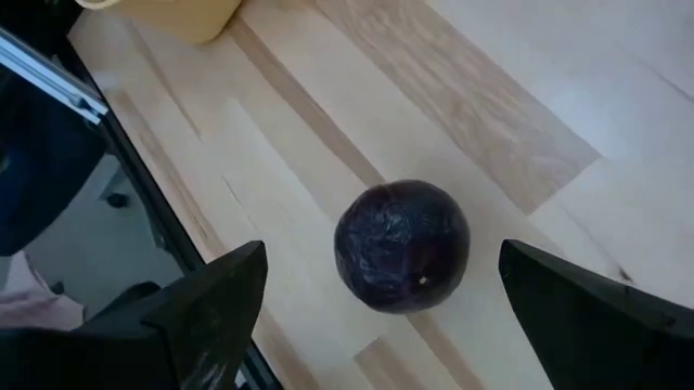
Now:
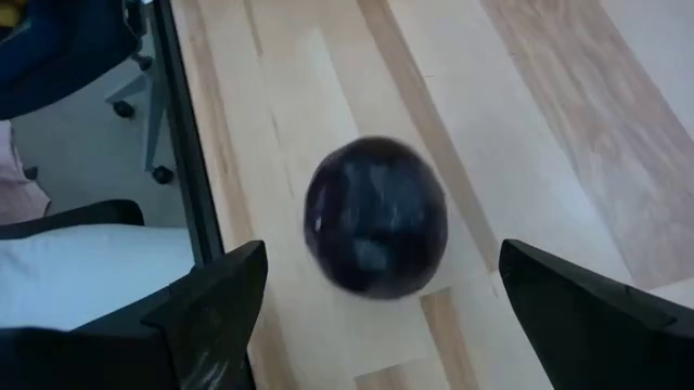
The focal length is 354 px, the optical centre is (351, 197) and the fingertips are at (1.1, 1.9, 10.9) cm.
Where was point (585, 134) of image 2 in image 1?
[451, 110]
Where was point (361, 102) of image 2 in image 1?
[290, 150]
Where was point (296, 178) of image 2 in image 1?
[262, 226]
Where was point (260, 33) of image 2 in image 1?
[192, 116]
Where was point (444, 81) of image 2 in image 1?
[343, 111]
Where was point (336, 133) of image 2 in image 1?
[282, 182]
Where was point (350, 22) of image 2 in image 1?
[258, 87]
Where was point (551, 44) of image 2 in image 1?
[405, 49]
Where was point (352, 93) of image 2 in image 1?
[281, 145]
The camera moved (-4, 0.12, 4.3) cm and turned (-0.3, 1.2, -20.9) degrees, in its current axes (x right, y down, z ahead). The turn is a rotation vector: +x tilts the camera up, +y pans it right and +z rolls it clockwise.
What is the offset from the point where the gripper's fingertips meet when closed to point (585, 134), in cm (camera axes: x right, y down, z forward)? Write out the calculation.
In image 1: (451, 110)
Lens distortion: small
Corrected for the turn = (451, 110) rotated by (0.3, -1.2, 20.9) degrees = (468, 149)
Parallax in x = 468 − 585 = -117 px
Pixels from centre = 468 − 351 = 117 px
Depth = (focal length × move right − pixels from centre × move ahead) ÷ parallax = (354 × (-4) − 117 × 4.3) ÷ (-117) = (-1416 − 503.1) ÷ (-117) = -1919.1 ÷ (-117) = 16.4 cm
Right of the camera ≈ 11.0 cm
Down from the camera ≈ -2.9 cm
From the fingertips = (right, down, depth) − fingertips = (11.0, -2.9, 16.4) − (1.1, 1.9, 10.9) = (9.9, -4.8, 5.5) cm
Is that point where the fingertips would close? no
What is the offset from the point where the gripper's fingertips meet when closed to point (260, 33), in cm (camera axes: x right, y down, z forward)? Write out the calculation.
In image 1: (192, 116)
Lens distortion: small
Corrected for the turn = (192, 116) rotated by (0.3, -1.2, 20.9) degrees = (223, 60)
Parallax in x = 223 − 260 = -37 px
Pixels from centre = 223 − 351 = -128 px
Depth = (focal length × move right − pixels from centre × move ahead) ÷ parallax = (354 × (-4) − (-128) × 4.3) ÷ (-37) = (-1416 − (-550.4)) ÷ (-37) = -865.6 ÷ (-37) = 23.4 cm
Right of the camera = (x − centre x) × depth ÷ focal length = (260 − 351) × 23.4 ÷ 354 = -6.0 cm
Down from the camera = (y − centre y) × depth ÷ focal length = (33 − 197) × 23.4 ÷ 354 = -10.8 cm
From the fingertips = (right, down, depth) − fingertips = (-6.0, -10.8, 23.4) − (1.1, 1.9, 10.9) = (-7.1, -12.7, 12.5) cm
Is that point where the fingertips would close? no
